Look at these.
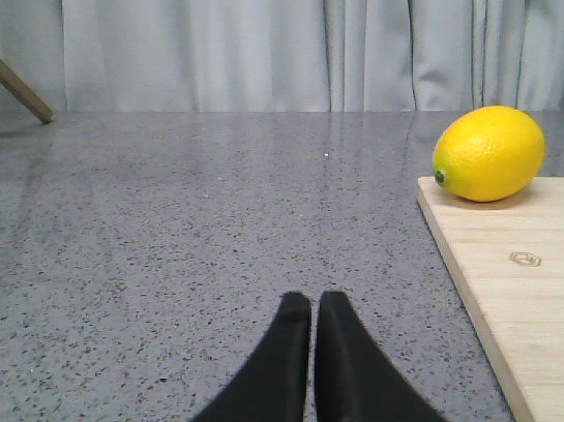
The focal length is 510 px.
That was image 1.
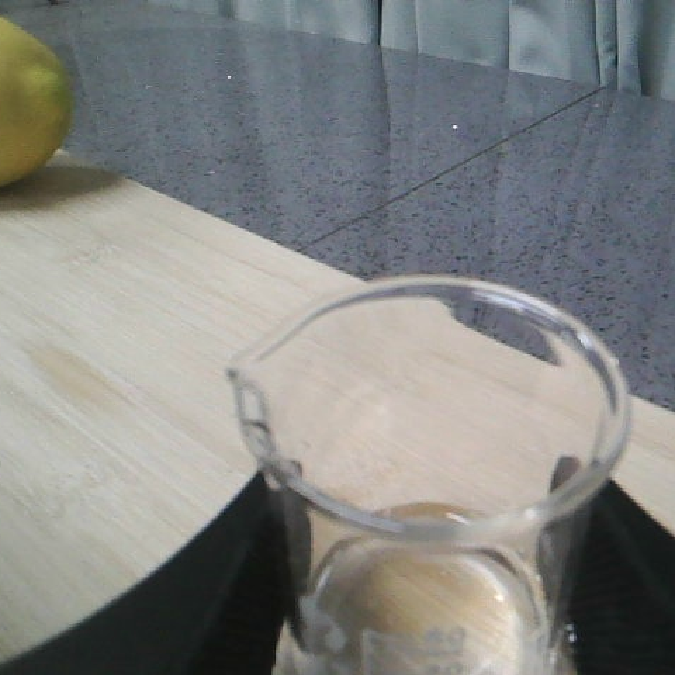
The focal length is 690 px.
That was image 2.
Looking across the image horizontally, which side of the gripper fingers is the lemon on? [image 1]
right
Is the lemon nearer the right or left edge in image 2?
left
